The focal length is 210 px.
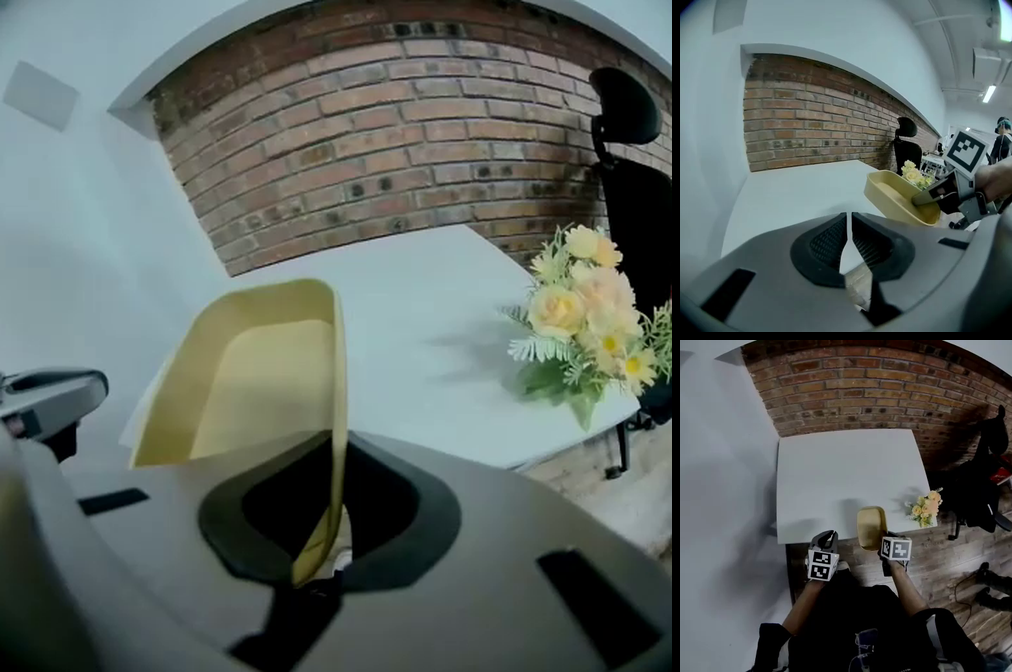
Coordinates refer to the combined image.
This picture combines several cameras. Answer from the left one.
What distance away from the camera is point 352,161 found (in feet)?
1.517

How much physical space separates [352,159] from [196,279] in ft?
1.902

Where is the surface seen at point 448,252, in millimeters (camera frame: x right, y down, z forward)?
(256, -189, 430)

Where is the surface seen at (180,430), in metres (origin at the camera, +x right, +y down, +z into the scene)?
(-0.120, 0.073, 0.137)

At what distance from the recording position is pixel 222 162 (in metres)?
0.468

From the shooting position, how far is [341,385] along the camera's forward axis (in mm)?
112

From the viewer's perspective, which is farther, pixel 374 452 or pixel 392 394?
pixel 392 394

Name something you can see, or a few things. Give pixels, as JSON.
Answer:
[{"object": "thin wall", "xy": [333, 396]}]

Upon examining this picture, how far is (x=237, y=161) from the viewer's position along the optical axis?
46.8cm

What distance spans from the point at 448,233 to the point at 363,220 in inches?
9.51

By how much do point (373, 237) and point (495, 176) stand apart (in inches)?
16.02

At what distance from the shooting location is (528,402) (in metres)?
0.171

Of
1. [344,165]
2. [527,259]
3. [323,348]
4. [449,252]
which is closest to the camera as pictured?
[323,348]

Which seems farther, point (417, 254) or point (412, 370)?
point (417, 254)

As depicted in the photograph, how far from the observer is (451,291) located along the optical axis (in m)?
0.331

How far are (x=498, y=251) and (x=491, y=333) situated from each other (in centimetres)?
27.3

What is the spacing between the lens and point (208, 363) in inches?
6.45

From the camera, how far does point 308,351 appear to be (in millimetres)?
166
